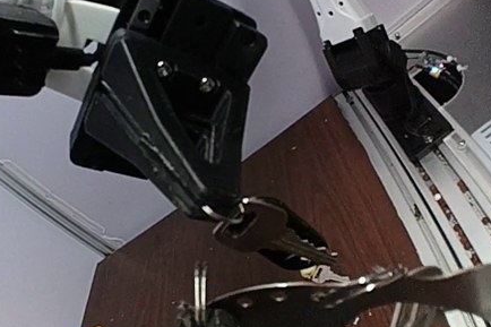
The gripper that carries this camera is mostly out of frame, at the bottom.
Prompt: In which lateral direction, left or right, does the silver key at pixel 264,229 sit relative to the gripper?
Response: right

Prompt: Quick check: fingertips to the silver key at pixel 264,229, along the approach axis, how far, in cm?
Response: about 4 cm

